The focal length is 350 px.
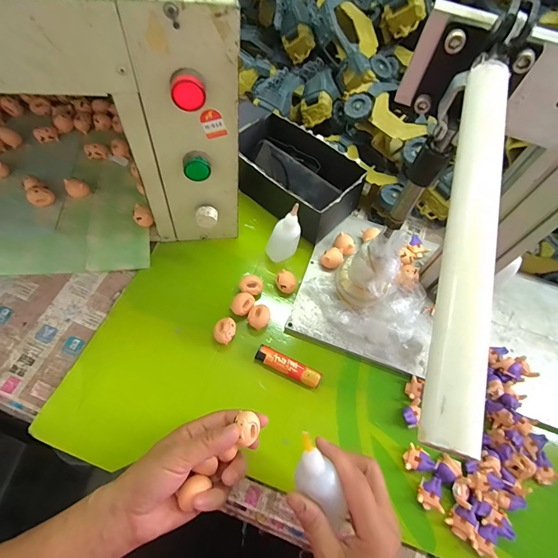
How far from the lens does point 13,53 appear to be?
0.257 meters

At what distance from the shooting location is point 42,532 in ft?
0.915

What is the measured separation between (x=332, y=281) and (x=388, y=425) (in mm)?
184

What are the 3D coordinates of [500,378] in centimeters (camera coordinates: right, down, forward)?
(26.0, 11.8, 40.9)

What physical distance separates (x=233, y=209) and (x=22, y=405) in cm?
32.0

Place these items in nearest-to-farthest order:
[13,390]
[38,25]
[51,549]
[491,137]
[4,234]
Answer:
[491,137] → [38,25] → [51,549] → [13,390] → [4,234]

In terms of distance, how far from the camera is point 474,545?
333mm

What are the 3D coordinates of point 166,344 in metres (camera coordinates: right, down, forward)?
(-0.135, 0.079, 0.408)

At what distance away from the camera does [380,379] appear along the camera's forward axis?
413 millimetres

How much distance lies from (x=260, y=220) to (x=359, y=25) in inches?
12.82

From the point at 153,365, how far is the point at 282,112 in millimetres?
413

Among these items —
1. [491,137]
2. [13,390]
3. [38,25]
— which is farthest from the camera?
[13,390]

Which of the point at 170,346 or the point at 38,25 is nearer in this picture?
the point at 38,25

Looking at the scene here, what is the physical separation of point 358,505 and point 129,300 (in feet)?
1.088

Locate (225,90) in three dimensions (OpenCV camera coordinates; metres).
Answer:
(-0.046, -0.160, 0.299)

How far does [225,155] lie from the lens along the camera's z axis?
0.359 metres

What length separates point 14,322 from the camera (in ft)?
1.333

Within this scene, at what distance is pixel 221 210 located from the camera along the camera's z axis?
42.7 centimetres

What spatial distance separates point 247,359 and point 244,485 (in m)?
0.132

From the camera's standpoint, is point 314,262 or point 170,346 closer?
point 170,346

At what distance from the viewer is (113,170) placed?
0.526 m

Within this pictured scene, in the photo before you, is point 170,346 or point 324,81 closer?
point 170,346

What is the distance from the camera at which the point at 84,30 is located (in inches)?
9.77
